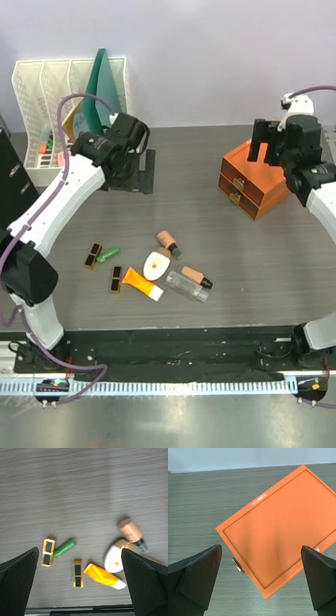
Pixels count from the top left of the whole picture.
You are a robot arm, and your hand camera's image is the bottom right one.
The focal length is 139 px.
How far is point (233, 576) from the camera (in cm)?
37.4
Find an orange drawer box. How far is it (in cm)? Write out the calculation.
Position in the image: (287, 527)
Endpoints: (240, 564), (330, 489)
Size in the image = sqrt((330 - 240)^2 + (564 - 489)^2) = 117 px
Physical size: about 22.4 cm
Distance from the camera = focal length * physical size / size in the image = 139 * 22.4 / 117 = 26.6 cm
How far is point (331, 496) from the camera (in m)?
0.269
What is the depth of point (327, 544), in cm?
24.4
